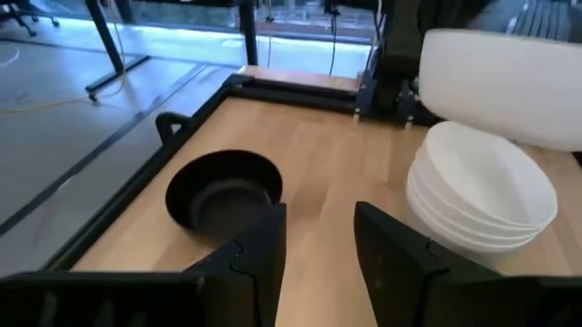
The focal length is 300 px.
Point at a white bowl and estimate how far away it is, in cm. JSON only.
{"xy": [500, 184], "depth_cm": 36.3}
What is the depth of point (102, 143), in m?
1.981
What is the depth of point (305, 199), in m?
0.464
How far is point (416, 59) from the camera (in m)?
0.526
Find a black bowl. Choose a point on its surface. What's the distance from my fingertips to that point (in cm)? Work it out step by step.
Where the fingertips would meet: pixel (320, 218), depth: about 11.0 cm
Black bowl: pixel (225, 186), depth: about 47.5 cm
Forward = object depth - fingertip depth = 47.5 - 11.0 = 36.5 cm
Right of the fingertips: about -12.0 cm
Down from the fingertips: about 1.3 cm
Total distance = sqrt(forward^2 + right^2 + down^2) = sqrt(36.5^2 + (-12.0)^2 + 1.3^2) = 38.4 cm
